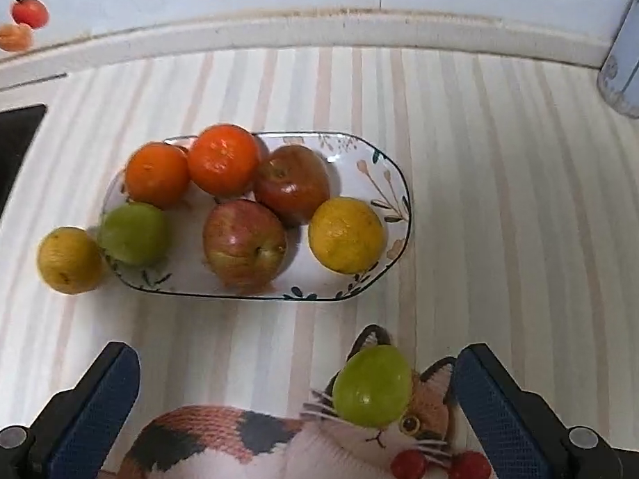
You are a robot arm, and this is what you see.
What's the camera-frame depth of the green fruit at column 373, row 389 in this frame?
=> 26.8 centimetres
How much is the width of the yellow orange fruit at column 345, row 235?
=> 5.7 centimetres
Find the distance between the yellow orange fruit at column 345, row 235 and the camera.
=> 30.6 centimetres
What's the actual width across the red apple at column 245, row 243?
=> 6.2 centimetres
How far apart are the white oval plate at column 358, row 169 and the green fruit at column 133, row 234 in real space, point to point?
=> 20.3 centimetres
